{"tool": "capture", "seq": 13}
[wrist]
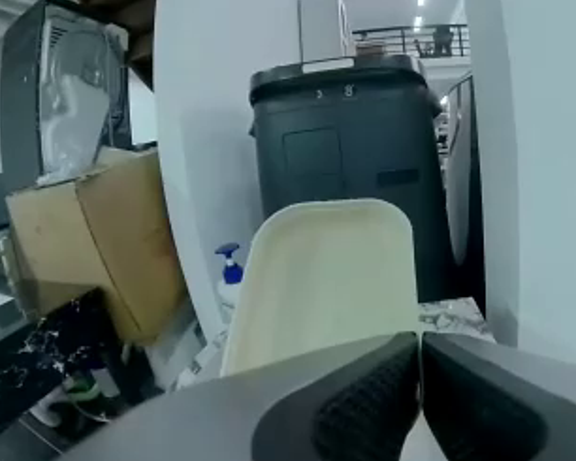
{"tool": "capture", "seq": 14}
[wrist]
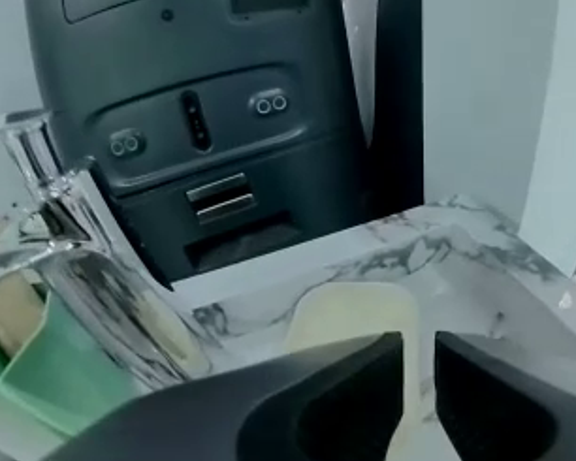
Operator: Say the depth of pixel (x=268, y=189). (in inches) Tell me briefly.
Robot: Estimated at 20.6 inches.
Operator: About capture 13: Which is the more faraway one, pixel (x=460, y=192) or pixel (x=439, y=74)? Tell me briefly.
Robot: Pixel (x=439, y=74).
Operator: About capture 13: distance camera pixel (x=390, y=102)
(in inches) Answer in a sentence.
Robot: That's 26.5 inches.
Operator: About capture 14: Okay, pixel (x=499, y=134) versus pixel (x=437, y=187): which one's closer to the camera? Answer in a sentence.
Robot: I'd say pixel (x=499, y=134).
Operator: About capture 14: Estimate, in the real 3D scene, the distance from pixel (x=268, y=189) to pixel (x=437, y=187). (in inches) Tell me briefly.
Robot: Best guess: 11.6 inches.
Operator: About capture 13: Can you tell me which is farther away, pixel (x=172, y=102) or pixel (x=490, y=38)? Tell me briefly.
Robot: Looks like pixel (x=172, y=102).
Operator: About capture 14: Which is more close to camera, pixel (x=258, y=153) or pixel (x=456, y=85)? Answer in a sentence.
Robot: Pixel (x=456, y=85) is closer to the camera.
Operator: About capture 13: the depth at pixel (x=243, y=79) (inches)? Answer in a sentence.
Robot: It's 42.4 inches away.
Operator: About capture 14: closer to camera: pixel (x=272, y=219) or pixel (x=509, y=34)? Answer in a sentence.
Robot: I'd say pixel (x=509, y=34).
